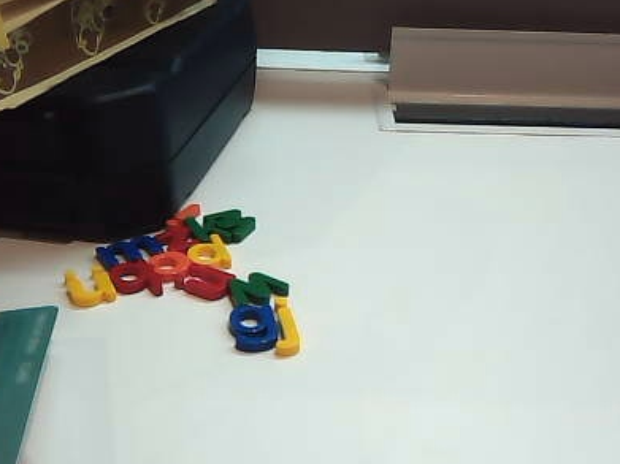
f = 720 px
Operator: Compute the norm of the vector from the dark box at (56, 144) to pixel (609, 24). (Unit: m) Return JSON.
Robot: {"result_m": 0.523}
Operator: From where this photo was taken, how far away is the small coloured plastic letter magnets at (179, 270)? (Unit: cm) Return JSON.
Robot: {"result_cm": 38.8}
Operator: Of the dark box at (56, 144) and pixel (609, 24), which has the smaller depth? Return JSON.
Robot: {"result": "dark box at (56, 144)"}
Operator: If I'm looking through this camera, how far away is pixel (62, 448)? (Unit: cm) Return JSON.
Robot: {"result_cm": 28.3}
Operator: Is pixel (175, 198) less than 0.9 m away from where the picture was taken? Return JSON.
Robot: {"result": true}
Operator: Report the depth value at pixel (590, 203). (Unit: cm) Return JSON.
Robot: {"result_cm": 48.5}
